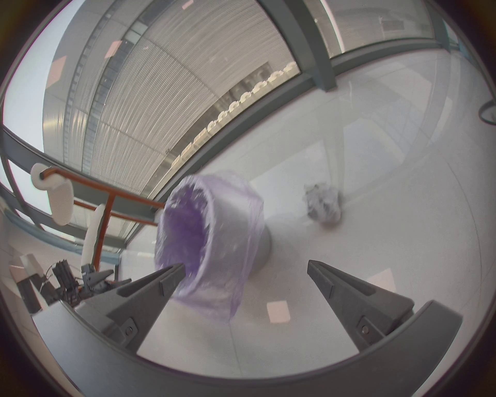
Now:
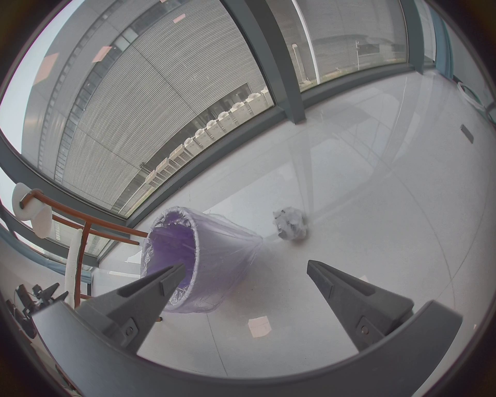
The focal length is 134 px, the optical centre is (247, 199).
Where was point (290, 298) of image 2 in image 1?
[319, 290]
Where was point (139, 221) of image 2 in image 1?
[163, 202]
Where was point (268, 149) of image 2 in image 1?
[296, 119]
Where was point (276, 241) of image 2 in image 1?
[304, 224]
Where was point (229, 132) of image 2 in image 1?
[251, 104]
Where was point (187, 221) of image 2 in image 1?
[204, 197]
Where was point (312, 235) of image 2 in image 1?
[350, 217]
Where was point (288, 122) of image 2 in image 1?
[317, 89]
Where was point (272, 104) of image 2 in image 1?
[298, 72]
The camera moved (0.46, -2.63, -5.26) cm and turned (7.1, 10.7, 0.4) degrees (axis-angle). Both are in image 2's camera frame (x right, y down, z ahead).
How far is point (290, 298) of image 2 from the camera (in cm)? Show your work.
Same point in image 1: (319, 290)
Lens distortion: too large to triangulate
Depth by eye: about 30.8 cm
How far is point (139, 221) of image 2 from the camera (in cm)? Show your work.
Same point in image 1: (163, 202)
Lens distortion: too large to triangulate
Depth by eye: about 85.2 cm
